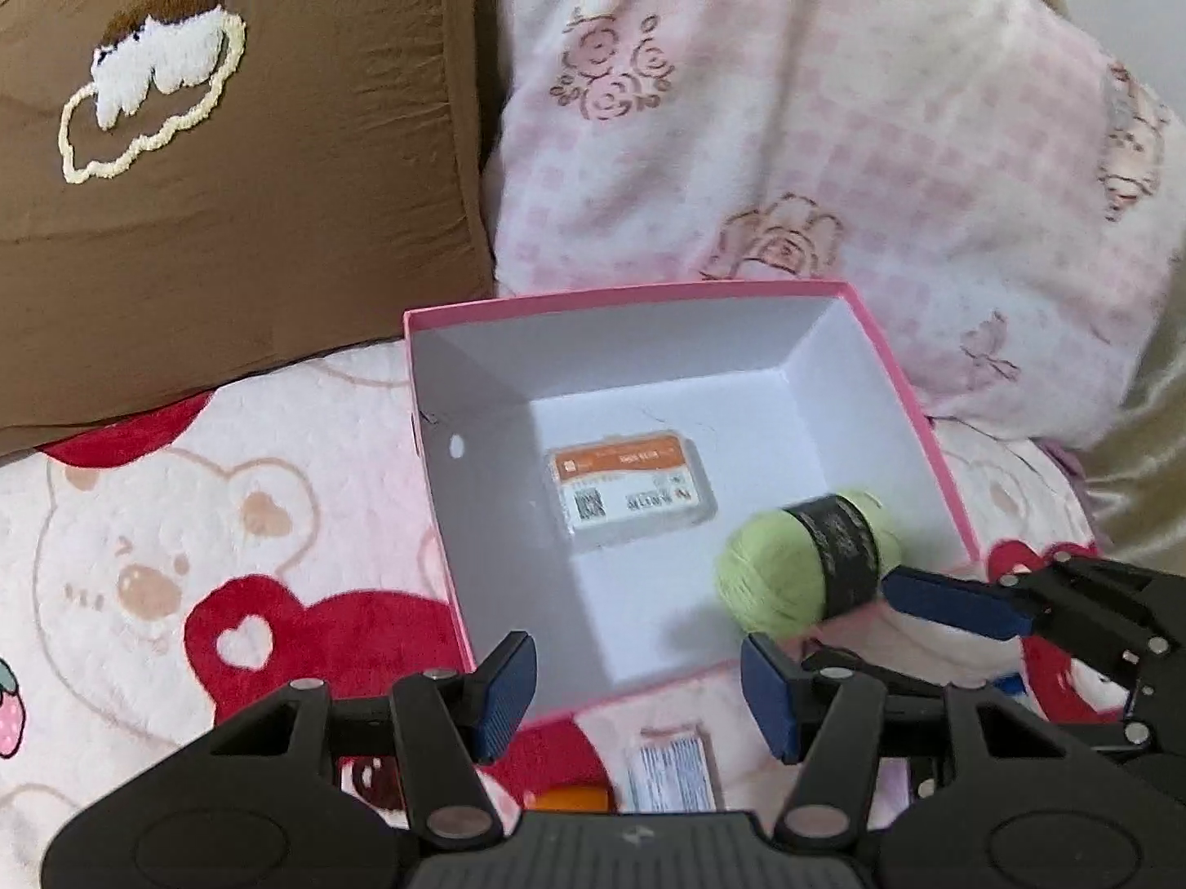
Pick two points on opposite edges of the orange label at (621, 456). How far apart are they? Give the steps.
Actual span ≈ 8.1 cm
Endpoints: (555, 464), (682, 449)
Span in the image = √((682 − 555)² + (464 − 449)²) = 128 px
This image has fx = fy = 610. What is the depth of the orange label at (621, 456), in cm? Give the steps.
Depth = focal length × actual span ÷ span in the image = 610 × 8.1 ÷ 128 = 38.6 cm
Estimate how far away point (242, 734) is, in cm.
7.4
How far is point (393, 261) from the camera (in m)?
0.334
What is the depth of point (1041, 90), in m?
0.283
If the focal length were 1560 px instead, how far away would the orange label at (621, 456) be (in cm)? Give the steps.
Depth = focal length × actual span ÷ span in the image = 1560 × 8.1 ÷ 128 = 98.7 cm
